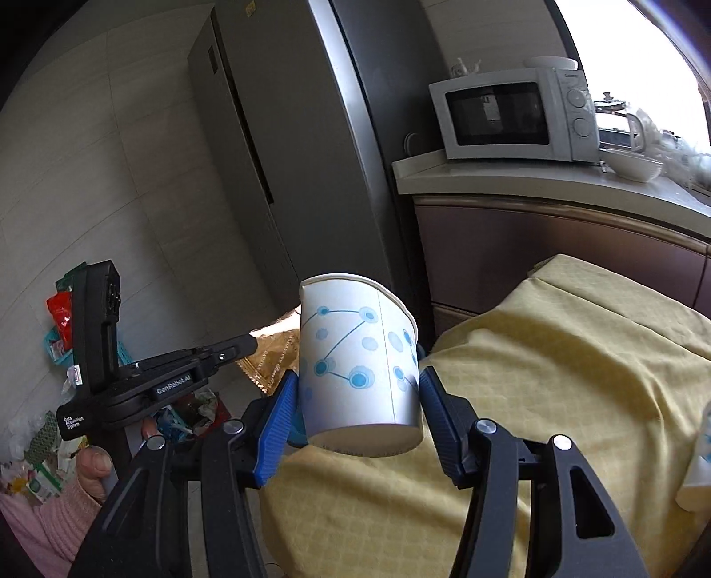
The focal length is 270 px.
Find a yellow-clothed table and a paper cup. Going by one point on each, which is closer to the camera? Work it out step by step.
Yellow-clothed table: pixel (578, 378), depth ≈ 16.4 cm
Paper cup: pixel (356, 360), depth ≈ 10.6 cm
Compare the depths: 10.6 < 16.4
Closer to the camera: paper cup
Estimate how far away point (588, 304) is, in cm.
22.1
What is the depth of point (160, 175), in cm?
91.6
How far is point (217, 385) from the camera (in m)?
1.371
